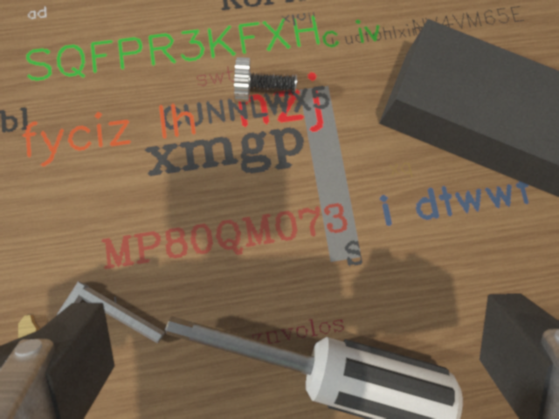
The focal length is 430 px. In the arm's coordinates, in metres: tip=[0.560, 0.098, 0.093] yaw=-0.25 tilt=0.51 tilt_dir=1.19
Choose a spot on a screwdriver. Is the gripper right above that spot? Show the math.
Screwdriver: at (348, 374)
Where the gripper would land: (280, 313)
Error right in the picture: about 0.024 m
Error up in the picture: about -0.021 m
Picture right, in the arm's axes = (cos(yaw), sin(yaw)) = (cos(-0.25), sin(-0.25)) = (0.969, -0.247)
Picture up, in the arm's axes = (-sin(yaw), cos(yaw)) = (0.247, 0.969)
Move = error right * picture right + error up * picture up = 0.024 * (0.969, -0.247) + (-0.021) * (0.247, 0.969) = (0.018, -0.026) m
New position = tip + move = (0.560, 0.098) + (0.018, -0.026) = (0.578, 0.072) m
Length of the move = sqrt(0.018^2 + (-0.026)^2) = 0.032 m
Lined up (within 0.02 m)? 0.032 >= 0.02, so no
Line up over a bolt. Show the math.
Bolt: at (255, 80)
Where the gripper would land: (280, 313)
Error right in the picture: about -0.009 m
Error up in the picture: about 0.102 m
Picture right, in the arm's axes = (cos(yaw), sin(yaw)) = (cos(-0.25), sin(-0.25)) = (0.969, -0.247)
Picture up, in the arm's axes = (-sin(yaw), cos(yaw)) = (0.247, 0.969)
Move = error right * picture right + error up * picture up = -0.009 * (0.969, -0.247) + 0.102 * (0.247, 0.969) = (0.016, 0.101) m
New position = tip + move = (0.560, 0.098) + (0.016, 0.101) = (0.576, 0.199) m
Length of the move = sqrt(0.016^2 + 0.101^2) = 0.102 m
Already lined up (within 0.02 m)? 0.102 >= 0.02, so no
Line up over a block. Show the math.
Block: at (479, 105)
Where the gripper would land: (280, 313)
Error right in the picture: about 0.084 m
Error up in the picture: about 0.083 m
Picture right, in the arm's axes = (cos(yaw), sin(yaw)) = (cos(-0.25), sin(-0.25)) = (0.969, -0.247)
Picture up, in the arm's axes = (-sin(yaw), cos(yaw)) = (0.247, 0.969)
Move = error right * picture right + error up * picture up = 0.084 * (0.969, -0.247) + 0.083 * (0.247, 0.969) = (0.102, 0.060) m
New position = tip + move = (0.560, 0.098) + (0.102, 0.060) = (0.662, 0.158) m
Length of the move = sqrt(0.102^2 + 0.060^2) = 0.118 m
Already lined up (within 0.02 m)? 0.118 >= 0.02, so no
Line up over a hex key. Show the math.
Hex key: at (113, 311)
Where the gripper would land: (280, 313)
Error right in the picture: about -0.069 m
Error up in the picture: about 0.003 m
Picture right, in the arm's axes = (cos(yaw), sin(yaw)) = (cos(-0.25), sin(-0.25)) = (0.969, -0.247)
Picture up, in the arm's axes = (-sin(yaw), cos(yaw)) = (0.247, 0.969)
Move = error right * picture right + error up * picture up = -0.069 * (0.969, -0.247) + 0.003 * (0.247, 0.969) = (-0.066, 0.020) m
New position = tip + move = (0.560, 0.098) + (-0.066, 0.020) = (0.494, 0.118) m
Length of the move = sqrt((-0.066)^2 + 0.020^2) = 0.069 m
Already lined up (within 0.02 m)? 0.069 >= 0.02, so no
